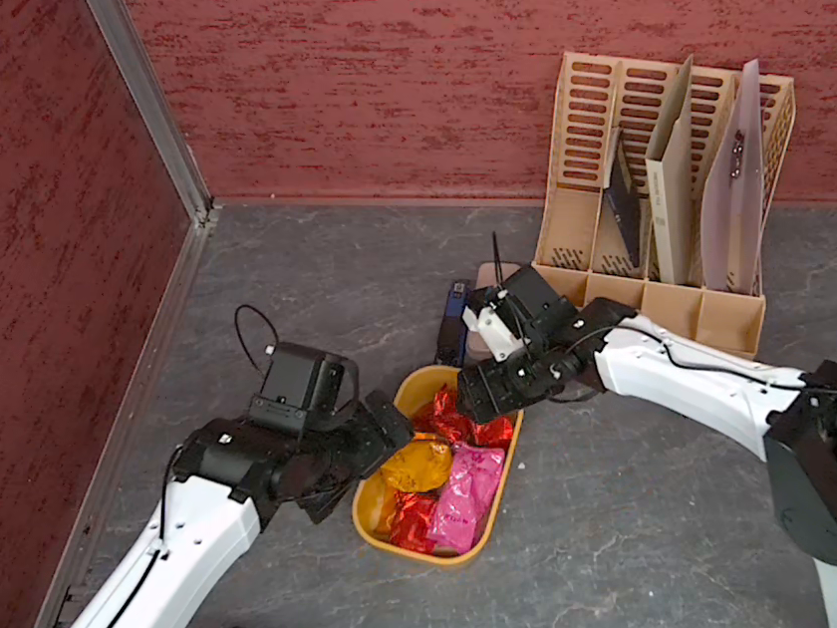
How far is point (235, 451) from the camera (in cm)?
54.7
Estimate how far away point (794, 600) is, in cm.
84.0
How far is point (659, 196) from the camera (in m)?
0.904
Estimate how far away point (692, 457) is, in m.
0.948
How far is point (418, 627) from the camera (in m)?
0.813
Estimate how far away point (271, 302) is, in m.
1.101
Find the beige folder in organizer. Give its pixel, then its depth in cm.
(668, 158), 86.6 cm
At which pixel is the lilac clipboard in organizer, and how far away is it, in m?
(732, 203), 1.192 m
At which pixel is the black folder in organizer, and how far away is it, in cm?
(627, 203), 103.9 cm
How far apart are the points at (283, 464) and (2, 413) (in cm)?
45.8
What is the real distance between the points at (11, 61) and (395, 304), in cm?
55.9
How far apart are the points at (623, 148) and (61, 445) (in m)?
0.860
